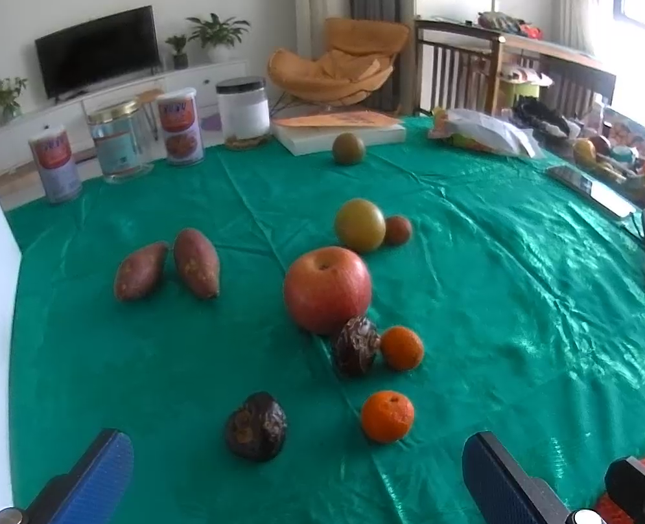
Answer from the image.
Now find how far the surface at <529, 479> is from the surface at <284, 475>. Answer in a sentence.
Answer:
They're about 0.174 m apart.
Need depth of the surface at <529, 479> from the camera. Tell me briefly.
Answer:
Close to 0.076 m.
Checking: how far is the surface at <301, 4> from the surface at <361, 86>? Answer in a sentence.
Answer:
I'd say 1.213 m.
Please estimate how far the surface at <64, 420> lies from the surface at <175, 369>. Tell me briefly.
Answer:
Close to 0.098 m.
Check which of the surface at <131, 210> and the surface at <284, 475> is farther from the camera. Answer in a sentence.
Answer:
I'd go with the surface at <131, 210>.
